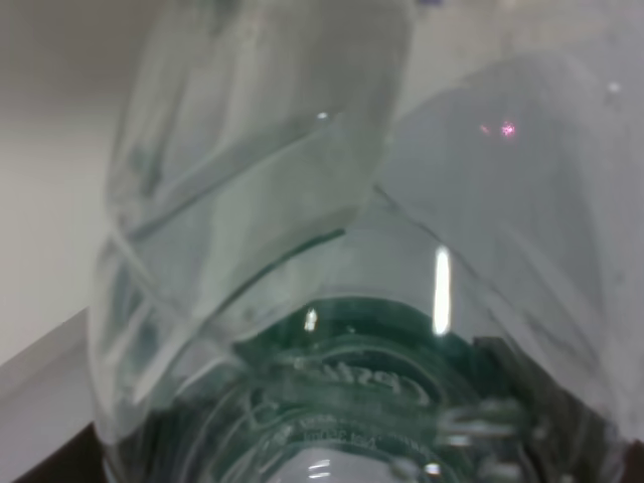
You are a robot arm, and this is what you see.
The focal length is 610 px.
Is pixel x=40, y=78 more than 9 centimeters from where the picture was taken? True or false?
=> true
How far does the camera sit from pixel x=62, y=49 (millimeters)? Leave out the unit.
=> 182
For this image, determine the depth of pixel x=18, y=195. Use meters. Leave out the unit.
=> 0.194
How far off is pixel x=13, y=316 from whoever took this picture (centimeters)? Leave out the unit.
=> 22.4
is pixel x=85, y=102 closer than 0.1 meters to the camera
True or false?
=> false
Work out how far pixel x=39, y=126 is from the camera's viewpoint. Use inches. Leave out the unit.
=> 7.4
